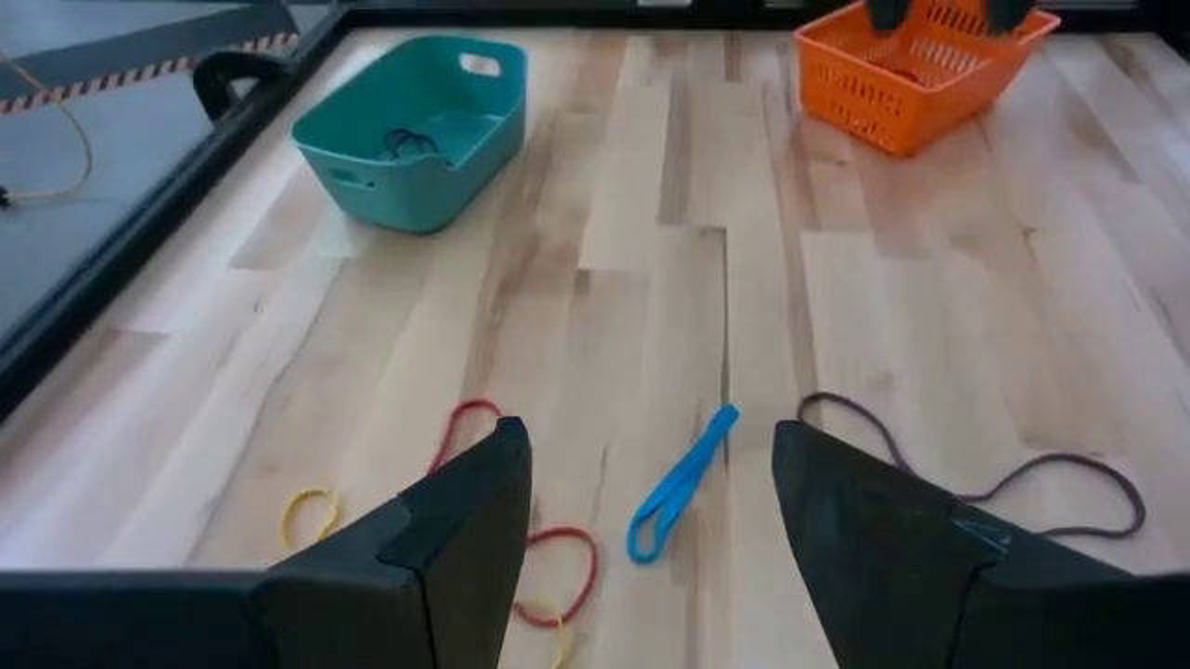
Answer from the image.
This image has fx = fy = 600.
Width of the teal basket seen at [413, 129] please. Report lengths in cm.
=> approx. 16.3 centimetres
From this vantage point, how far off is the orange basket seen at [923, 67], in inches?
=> approx. 18.9 inches
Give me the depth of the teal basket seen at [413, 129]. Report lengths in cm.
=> approx. 44.9 centimetres
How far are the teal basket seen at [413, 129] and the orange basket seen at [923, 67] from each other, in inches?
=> approx. 16.0 inches
